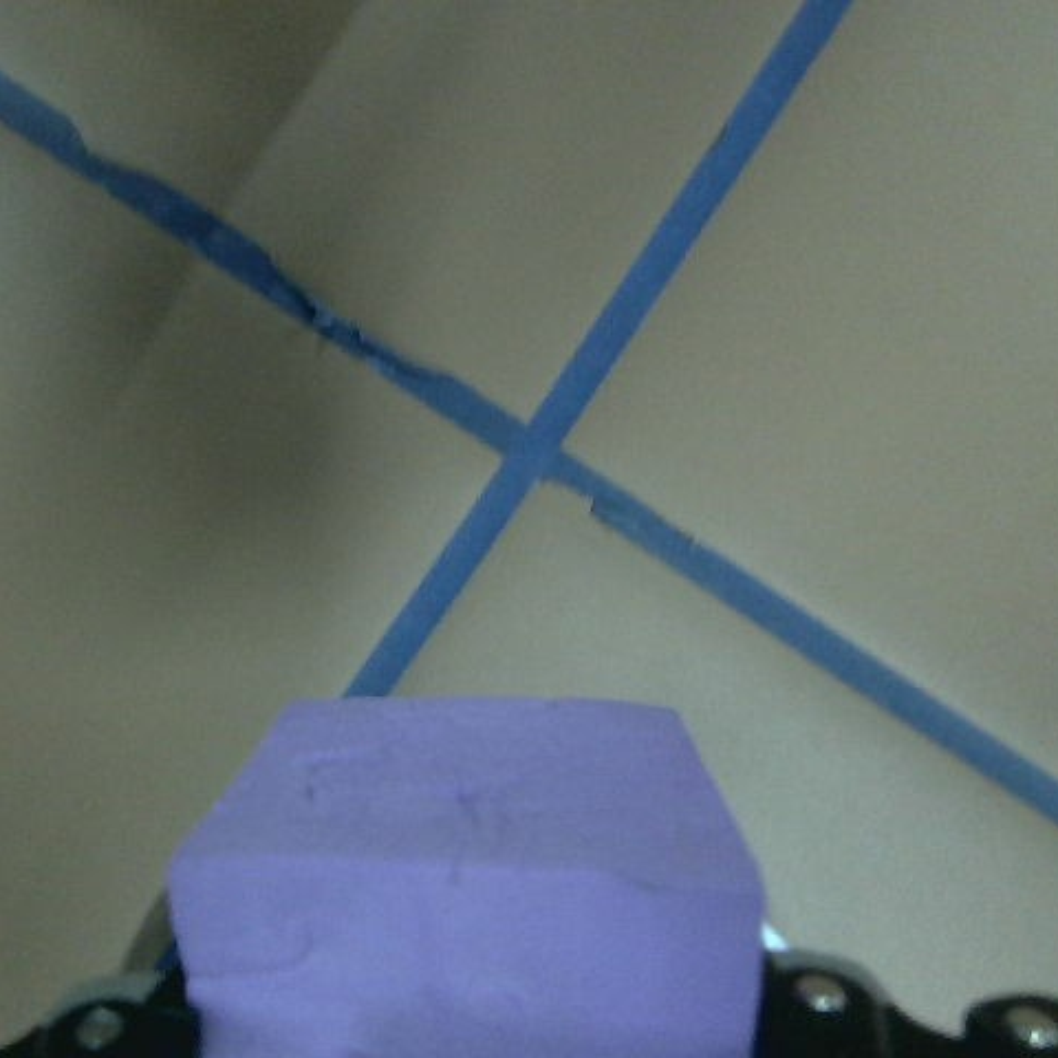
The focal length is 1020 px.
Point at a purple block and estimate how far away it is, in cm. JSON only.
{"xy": [461, 880], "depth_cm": 11.1}
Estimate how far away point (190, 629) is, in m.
0.260
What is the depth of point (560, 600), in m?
0.261
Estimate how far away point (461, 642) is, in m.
0.262
